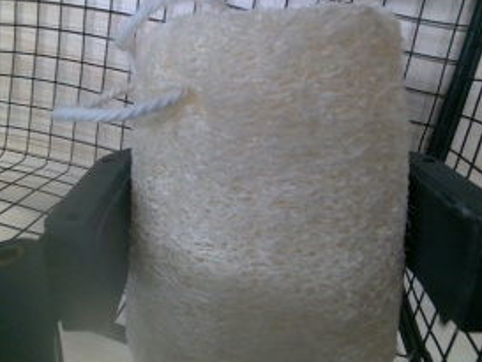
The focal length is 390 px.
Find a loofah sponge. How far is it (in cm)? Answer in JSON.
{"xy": [269, 159], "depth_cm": 6.8}
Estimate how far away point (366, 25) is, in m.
0.066
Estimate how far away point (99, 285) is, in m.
0.070
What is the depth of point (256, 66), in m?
0.066
